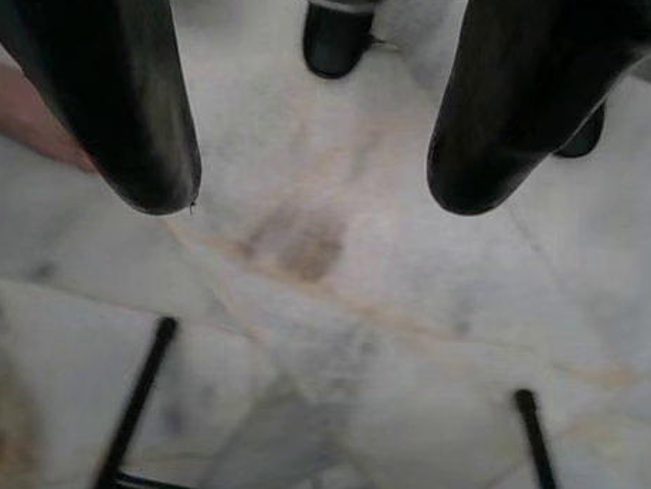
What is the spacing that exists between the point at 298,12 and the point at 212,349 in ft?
1.28

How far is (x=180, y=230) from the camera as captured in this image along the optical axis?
643 millimetres

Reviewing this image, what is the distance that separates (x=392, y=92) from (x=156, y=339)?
37.8cm

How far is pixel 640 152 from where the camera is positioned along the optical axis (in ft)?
2.10

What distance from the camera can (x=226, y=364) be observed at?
2.156 ft

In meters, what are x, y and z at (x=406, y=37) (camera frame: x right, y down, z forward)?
(0.087, -0.226, 0.621)

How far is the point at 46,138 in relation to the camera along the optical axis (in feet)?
1.90

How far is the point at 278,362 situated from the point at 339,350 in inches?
2.83

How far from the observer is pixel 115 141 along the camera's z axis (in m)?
0.07

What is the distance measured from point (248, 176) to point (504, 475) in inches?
17.92

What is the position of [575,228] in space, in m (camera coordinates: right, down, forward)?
(0.280, -0.018, 0.648)

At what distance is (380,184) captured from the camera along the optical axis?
0.64 metres

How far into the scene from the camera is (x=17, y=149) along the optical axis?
2.062ft

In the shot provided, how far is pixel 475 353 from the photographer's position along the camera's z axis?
66.1 cm

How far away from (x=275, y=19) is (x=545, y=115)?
1.959ft

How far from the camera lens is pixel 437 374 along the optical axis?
0.66 m

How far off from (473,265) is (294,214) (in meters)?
0.21

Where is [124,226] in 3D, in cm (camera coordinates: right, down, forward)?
(-23.1, -2.1, 63.8)
